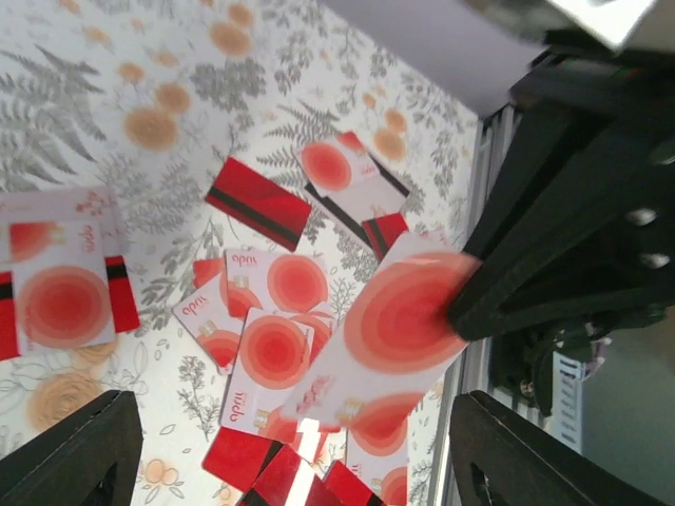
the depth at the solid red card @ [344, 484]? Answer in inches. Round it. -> I'd estimate 13 inches.
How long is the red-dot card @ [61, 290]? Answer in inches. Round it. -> That's around 3 inches.
